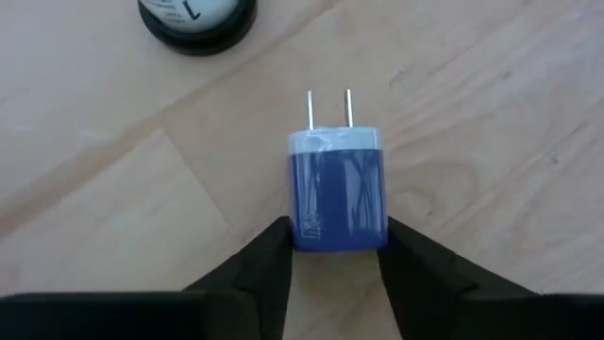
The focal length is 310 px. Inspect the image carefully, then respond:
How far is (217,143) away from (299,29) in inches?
2.11

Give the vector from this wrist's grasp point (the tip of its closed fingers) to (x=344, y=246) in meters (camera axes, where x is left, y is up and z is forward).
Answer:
(-0.001, 0.000, -0.029)

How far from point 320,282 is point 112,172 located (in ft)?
0.277

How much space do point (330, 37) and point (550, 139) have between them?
0.295 feet

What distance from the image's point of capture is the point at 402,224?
0.098m

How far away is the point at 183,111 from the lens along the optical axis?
0.113 metres

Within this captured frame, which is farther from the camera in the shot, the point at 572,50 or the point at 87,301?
the point at 572,50

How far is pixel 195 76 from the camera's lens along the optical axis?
0.377ft

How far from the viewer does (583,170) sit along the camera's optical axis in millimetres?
110

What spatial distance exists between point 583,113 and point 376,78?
78 millimetres

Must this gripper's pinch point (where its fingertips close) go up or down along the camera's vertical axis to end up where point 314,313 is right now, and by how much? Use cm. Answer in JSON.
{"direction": "down", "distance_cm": 2.9}

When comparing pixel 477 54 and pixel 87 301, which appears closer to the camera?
pixel 87 301

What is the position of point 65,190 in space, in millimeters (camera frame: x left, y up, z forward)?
(87, -6, 110)

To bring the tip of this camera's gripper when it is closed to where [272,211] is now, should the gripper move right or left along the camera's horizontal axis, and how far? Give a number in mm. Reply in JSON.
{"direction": "left", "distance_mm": 21}

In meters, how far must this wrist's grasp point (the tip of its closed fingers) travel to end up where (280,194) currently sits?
0.022

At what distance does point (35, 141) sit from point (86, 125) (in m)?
0.019

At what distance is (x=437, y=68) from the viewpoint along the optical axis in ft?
0.377

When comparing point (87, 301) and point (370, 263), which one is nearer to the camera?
point (87, 301)

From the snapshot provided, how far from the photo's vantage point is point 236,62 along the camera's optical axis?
0.115 meters

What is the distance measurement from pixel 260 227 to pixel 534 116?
4.29 inches

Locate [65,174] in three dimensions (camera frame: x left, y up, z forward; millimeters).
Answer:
(87, 0, 110)

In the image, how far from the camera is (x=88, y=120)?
0.113 m

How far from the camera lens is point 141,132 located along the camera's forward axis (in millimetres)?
112

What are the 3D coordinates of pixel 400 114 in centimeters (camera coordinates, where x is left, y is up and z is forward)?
(-3.6, 2.2, 11.3)

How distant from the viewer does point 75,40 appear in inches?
4.59
